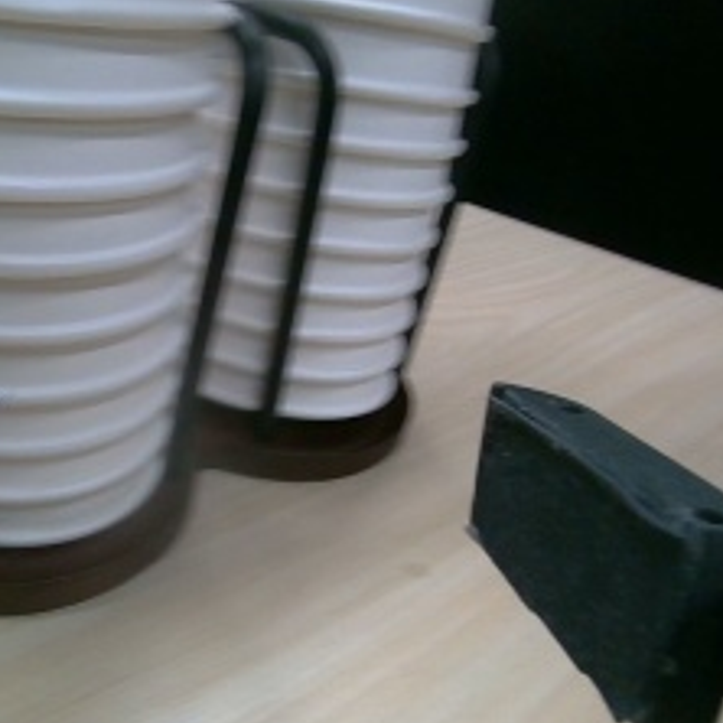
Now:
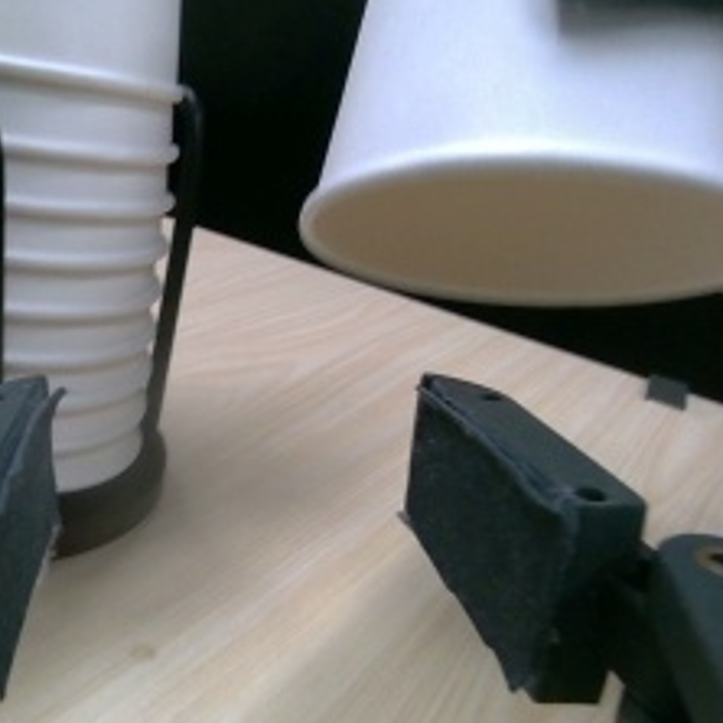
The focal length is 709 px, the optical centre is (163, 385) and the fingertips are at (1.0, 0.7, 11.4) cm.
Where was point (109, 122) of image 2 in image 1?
[425, 62]
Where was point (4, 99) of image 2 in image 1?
[347, 41]
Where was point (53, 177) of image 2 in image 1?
[372, 117]
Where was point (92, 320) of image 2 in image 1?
[379, 257]
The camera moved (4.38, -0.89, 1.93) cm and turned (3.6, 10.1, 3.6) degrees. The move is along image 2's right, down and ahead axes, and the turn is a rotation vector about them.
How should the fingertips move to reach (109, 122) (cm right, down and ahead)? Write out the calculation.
In image 1: (425, 62)
Lens distortion: small
Corrected for the turn = (425, 62) rotated by (-3.6, -10.1, -3.6) degrees = (268, 116)
Parallax in x = 268 - 109 = 159 px
Pixels from centre = 268 - 163 = 105 px
Depth = (focal length * move right - pixels from centre * move ahead) / parallax = (709 * 4.38 - 105 * 1.93) / 159 = (3105.42 - 202.65) / 159 = 2902.77 / 159 = 18.3 cm
Right of the camera = (x - centre x) * depth / focal length = (109 - 163) * 18.3 / 709 = -1.4 cm
Down from the camera = (y - centre y) * depth / focal length = (122 - 385) * 18.3 / 709 = -6.8 cm
From the fingertips = (right, down, depth) - fingertips = (-1.4, -6.8, 18.3) - (1.0, 0.7, 11.4) = (-2.4, -7.5, 6.9) cm
Between the fingers? no
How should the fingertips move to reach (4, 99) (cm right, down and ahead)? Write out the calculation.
In image 1: (347, 41)
Lens distortion: small
Corrected for the turn = (347, 41) rotated by (-3.6, -10.1, -3.6) degrees = (196, 96)
Parallax in x = 196 - 4 = 192 px
Pixels from centre = 196 - 163 = 33 px
Depth = (focal length * move right - pixels from centre * move ahead) / parallax = (709 * 4.38 - 33 * 1.93) / 192 = (3105.42 - 63.69) / 192 = 3041.73 / 192 = 15.8 cm
Right of the camera = (x - centre x) * depth / focal length = (4 - 163) * 15.8 / 709 = -3.5 cm
Down from the camera = (y - centre y) * depth / focal length = (99 - 385) * 15.8 / 709 = -6.4 cm
From the fingertips = (right, down, depth) - fingertips = (-3.5, -6.4, 15.8) - (1.0, 0.7, 11.4) = (-4.5, -7.1, 4.4) cm
Between the fingers? no
